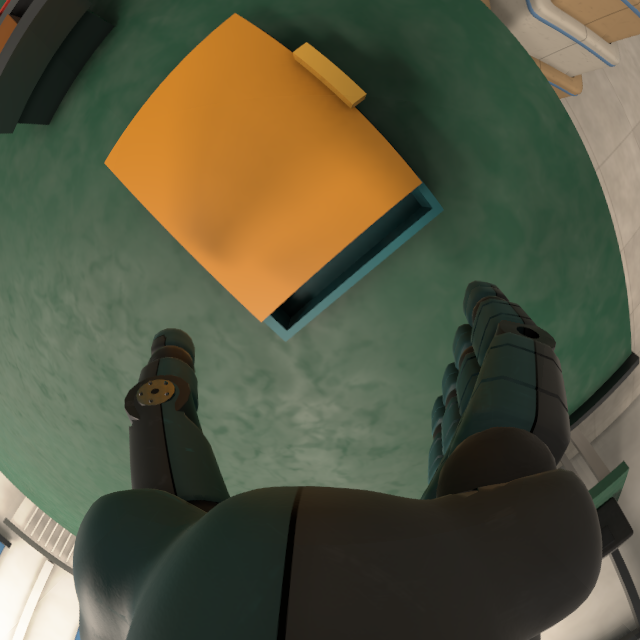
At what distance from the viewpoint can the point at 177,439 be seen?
0.282ft

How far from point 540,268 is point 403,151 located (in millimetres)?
203

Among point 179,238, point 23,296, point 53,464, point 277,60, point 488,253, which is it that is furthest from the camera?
point 53,464

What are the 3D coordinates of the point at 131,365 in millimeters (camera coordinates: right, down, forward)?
(-256, 62, 328)

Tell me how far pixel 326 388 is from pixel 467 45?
1.352 ft

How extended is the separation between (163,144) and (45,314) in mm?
353

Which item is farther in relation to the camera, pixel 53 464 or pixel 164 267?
pixel 53 464

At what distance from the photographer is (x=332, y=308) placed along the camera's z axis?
0.285m

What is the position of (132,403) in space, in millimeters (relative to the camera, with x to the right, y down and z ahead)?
(-79, 35, 99)

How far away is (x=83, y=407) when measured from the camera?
14.87 inches

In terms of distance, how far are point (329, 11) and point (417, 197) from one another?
210 mm

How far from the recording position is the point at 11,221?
236 millimetres

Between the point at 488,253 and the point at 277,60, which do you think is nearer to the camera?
the point at 277,60

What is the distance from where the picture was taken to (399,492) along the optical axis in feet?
1.397

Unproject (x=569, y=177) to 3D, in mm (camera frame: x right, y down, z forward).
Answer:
(282, -161, 208)

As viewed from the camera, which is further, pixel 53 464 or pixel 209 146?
pixel 53 464

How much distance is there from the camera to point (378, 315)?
11.30 inches

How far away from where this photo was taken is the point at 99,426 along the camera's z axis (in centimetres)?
39.5

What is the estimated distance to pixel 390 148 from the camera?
176mm

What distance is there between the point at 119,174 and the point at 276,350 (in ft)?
0.781

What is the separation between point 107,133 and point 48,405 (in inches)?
21.58

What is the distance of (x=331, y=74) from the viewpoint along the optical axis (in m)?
0.145

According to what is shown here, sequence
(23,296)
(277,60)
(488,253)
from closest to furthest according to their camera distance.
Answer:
(277,60) < (488,253) < (23,296)
